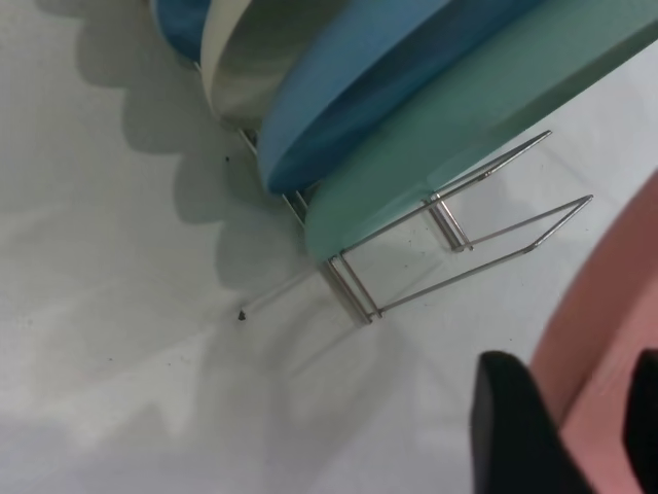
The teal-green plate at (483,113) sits 8.0 in from the camera.
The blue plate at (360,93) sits 8.2 in from the camera.
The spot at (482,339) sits 14.8 in from the camera.
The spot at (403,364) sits 13.5 in from the camera.
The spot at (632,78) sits 20.6 in from the camera.
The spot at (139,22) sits 12.4 in from the camera.
